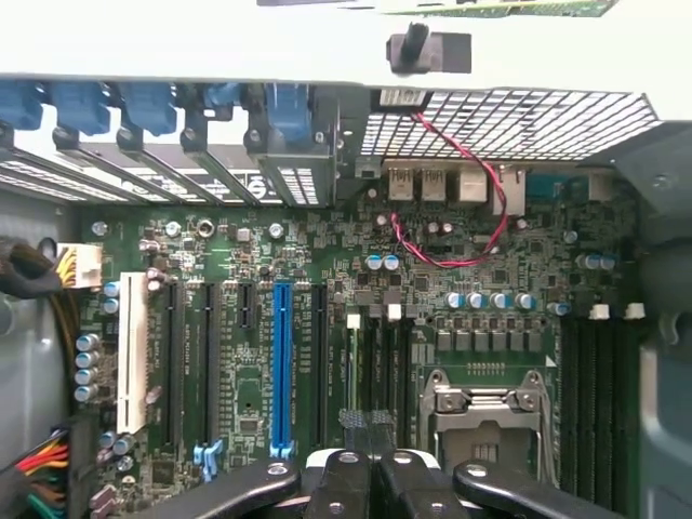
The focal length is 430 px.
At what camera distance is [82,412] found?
0.234 meters

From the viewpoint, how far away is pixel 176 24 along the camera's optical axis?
0.093 m

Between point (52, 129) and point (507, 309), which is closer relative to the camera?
point (52, 129)

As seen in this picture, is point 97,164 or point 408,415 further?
point 408,415

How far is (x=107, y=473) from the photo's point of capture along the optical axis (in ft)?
0.776

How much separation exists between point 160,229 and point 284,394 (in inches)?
4.58

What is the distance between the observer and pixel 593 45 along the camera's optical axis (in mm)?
96

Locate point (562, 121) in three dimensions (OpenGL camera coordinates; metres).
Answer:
(0.081, 0.053, -0.156)

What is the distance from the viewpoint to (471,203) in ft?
0.741

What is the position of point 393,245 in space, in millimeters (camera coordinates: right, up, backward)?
(27, 11, -245)

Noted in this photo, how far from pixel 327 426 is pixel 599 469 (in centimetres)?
15.9

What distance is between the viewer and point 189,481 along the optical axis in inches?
9.36

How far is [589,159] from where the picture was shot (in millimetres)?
209

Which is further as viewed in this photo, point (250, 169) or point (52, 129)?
point (250, 169)

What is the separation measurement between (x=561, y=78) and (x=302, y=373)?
193 mm

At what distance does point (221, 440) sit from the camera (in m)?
0.238

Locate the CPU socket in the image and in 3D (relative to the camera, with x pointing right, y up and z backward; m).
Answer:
(481, 417), at (0.076, -0.085, -0.235)

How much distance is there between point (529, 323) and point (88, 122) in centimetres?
23.2
